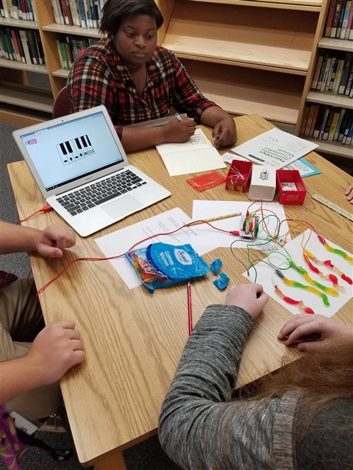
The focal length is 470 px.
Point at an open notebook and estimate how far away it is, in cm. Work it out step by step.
Pixel: (190, 155)
Opposite edges: (161, 157), (219, 154)
Size in pixels = √((219 − 161)² + (157 − 154)²) = 58 px
True size ≈ 19.8 cm
Distance from the camera = focal length × true size / size in pixels = 470 × 19.8 / 58 = 160.4 cm
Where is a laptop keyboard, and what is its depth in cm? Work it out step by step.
Pixel: (100, 192)
Opposite edges: (63, 206), (139, 177)
Size in pixels = √((139 − 63)² + (206 − 177)²) = 81 px
True size ≈ 24.4 cm
Distance from the camera = focal length × true size / size in pixels = 470 × 24.4 / 81 = 141.6 cm
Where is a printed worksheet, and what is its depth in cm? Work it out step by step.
Pixel: (274, 148)
Opposite edges: (231, 150), (318, 145)
Size in pixels = √((318 − 231)² + (150 − 145)²) = 87 px
True size ≈ 30.4 cm
Distance from the camera = focal length × true size / size in pixels = 470 × 30.4 / 87 = 164.2 cm
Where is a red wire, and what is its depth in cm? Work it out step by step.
Pixel: (133, 247)
Opposite edges: (37, 291), (236, 230)
Size in pixels = √((236 − 37)² + (291 − 230)²) = 208 px
True size ≈ 54.9 cm
Distance from the camera = focal length × true size / size in pixels = 470 × 54.9 / 208 = 124.1 cm
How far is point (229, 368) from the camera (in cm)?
99.5
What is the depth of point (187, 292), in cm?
115.0
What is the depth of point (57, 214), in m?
1.354
